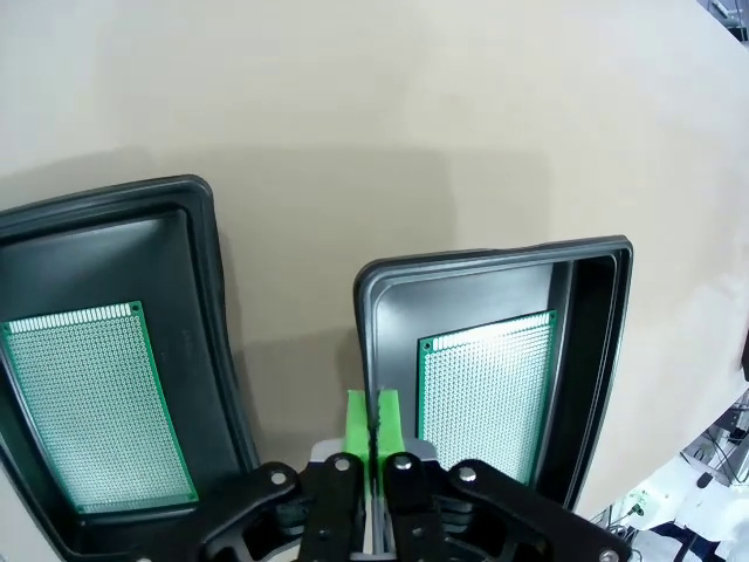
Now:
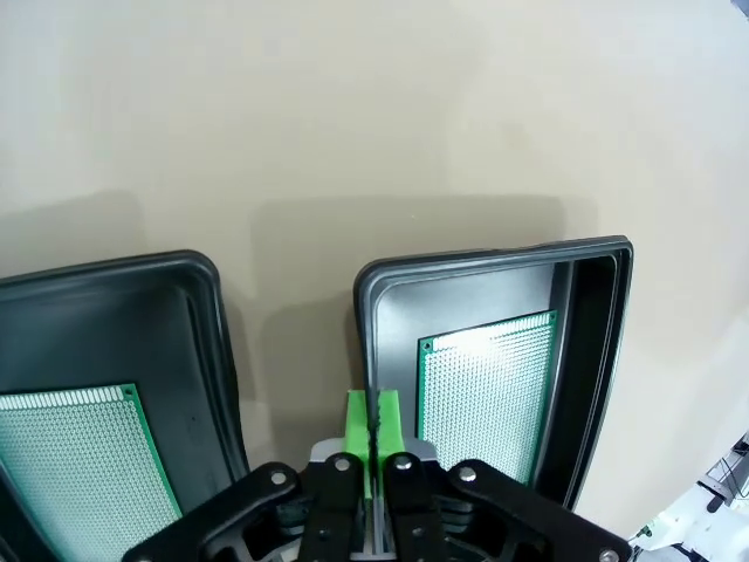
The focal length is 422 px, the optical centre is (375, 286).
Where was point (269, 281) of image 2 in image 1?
[253, 215]
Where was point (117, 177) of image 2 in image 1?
[135, 134]
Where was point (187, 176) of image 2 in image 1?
[190, 133]
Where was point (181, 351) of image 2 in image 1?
[181, 271]
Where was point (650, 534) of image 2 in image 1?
[641, 513]
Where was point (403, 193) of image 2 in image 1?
[359, 146]
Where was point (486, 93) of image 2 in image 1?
[427, 67]
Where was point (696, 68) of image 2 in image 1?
[638, 44]
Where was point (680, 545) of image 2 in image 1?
[673, 522]
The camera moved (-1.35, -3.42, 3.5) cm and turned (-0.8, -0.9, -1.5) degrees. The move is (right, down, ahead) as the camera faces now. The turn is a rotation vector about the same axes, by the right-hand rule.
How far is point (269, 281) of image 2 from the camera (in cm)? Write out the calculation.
Match in image 1: (253, 215)
Lens distortion: small
Without the rotation = (253, 215) rotated by (0.8, 0.9, 1.5) degrees = (262, 206)
Parallax in y = 206 - 281 = -75 px
Pixels from centre = 206 - 286 = -80 px
Depth = (focal length · move down - pixels from centre · move ahead) / parallax = (422 · (-3.42) - (-80) · 3.5) / (-75) = (-1443.24 - (-280)) / (-75) = -1163.24 / (-75) = 15.5 cm
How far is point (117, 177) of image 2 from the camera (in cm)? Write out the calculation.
Match in image 1: (135, 134)
Lens distortion: too large to triangulate
Depth by eye ≈ 12.0 cm
